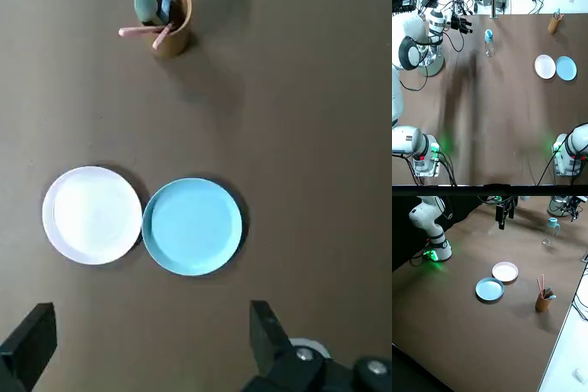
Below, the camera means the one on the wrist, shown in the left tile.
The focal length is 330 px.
**Question:** Would the white plate at [91, 213] go between two walls 80 millimetres apart? (yes/no)
**Answer:** No.

